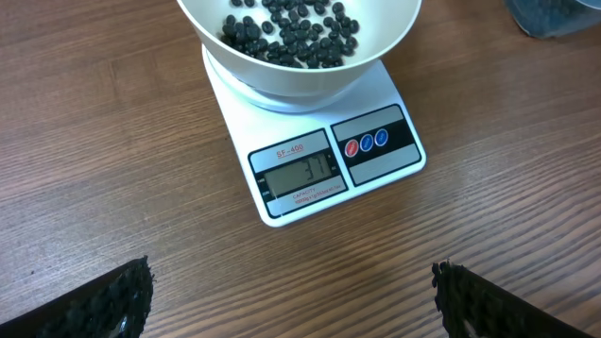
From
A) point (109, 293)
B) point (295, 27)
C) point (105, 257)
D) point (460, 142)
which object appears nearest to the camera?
point (109, 293)

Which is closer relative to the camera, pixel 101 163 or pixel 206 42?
pixel 206 42

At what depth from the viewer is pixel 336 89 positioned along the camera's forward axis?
0.219 m

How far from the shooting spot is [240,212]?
0.250 m

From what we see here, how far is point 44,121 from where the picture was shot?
253 millimetres

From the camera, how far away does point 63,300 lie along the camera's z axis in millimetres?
66

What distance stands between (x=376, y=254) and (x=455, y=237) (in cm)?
7.4

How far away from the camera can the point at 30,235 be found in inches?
8.95

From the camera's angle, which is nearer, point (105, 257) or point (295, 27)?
point (105, 257)

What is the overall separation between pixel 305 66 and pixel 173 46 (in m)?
0.132

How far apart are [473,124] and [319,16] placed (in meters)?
0.182

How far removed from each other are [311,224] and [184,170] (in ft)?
0.374

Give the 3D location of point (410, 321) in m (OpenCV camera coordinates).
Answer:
(0.088, 0.122, 0.242)

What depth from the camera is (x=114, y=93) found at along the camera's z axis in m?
0.267

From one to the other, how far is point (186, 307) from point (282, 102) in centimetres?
17.1

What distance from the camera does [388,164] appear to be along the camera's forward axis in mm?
259

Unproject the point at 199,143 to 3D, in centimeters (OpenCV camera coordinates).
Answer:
(-8.6, -2.1, 26.3)

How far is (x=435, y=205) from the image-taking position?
0.893 ft

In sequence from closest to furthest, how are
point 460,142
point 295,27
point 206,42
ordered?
1. point 206,42
2. point 295,27
3. point 460,142

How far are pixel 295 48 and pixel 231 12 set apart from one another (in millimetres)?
62

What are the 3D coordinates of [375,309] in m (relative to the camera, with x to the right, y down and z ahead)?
(0.060, 0.112, 0.242)

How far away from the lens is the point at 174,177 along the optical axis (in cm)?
25.2

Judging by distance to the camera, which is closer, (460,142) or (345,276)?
(345,276)
